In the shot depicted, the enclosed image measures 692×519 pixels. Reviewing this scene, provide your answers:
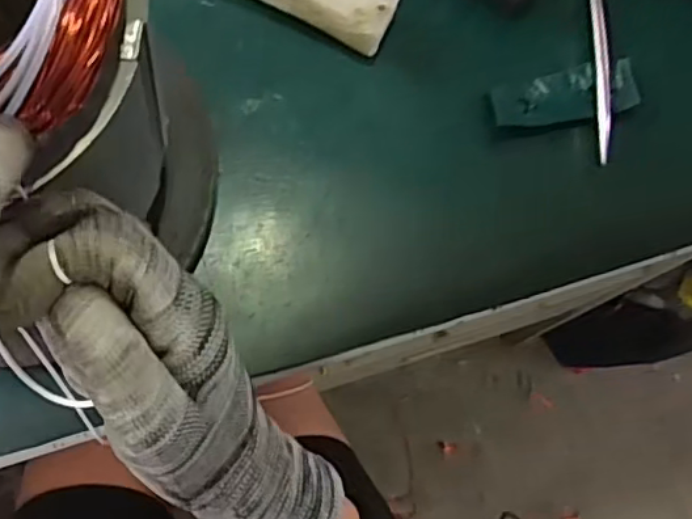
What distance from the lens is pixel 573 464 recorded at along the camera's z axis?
1.108 metres

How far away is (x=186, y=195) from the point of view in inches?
14.35

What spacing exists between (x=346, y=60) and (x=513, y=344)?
2.568 feet

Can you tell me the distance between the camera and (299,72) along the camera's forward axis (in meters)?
0.403

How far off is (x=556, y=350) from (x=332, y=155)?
79.1cm

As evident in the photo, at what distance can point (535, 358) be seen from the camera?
1.120 metres

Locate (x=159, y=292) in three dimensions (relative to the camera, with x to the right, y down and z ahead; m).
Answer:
(-0.056, 0.010, 0.210)

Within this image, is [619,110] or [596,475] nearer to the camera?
[619,110]

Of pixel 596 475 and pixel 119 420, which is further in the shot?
pixel 596 475

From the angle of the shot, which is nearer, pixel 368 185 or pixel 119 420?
pixel 119 420

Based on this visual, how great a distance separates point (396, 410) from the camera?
1058mm

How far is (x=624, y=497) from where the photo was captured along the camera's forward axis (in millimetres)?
1127

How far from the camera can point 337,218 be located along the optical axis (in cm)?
39.6

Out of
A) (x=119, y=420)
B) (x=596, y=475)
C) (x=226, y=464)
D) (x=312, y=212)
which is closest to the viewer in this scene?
(x=119, y=420)

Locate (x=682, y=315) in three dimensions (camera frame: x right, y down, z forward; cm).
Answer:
(36.2, 6.8, 91.0)

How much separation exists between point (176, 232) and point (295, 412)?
10.05 inches

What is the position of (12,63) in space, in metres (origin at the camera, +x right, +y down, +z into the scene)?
(-0.092, -0.054, 0.192)

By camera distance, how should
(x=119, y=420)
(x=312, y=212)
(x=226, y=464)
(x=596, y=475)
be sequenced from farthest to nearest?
(x=596, y=475), (x=312, y=212), (x=226, y=464), (x=119, y=420)

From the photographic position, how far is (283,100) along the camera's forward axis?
395mm

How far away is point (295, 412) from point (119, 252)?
38.8 centimetres

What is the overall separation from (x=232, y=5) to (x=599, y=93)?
0.636ft

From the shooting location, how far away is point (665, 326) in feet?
3.083

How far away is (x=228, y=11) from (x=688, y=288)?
2.072ft
